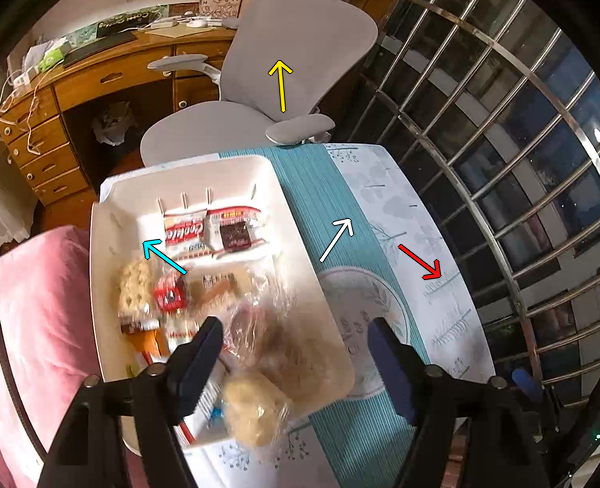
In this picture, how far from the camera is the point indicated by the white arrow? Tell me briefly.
It's about 429 mm away.
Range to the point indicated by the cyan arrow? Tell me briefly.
Estimated at 304 mm.
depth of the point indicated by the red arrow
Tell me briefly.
Estimated at 439 mm.
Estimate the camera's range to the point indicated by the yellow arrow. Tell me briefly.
It's 599 mm away.
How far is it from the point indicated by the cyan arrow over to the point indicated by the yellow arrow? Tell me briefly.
That's roughly 650 mm.
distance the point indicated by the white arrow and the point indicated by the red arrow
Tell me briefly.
Close to 222 mm.
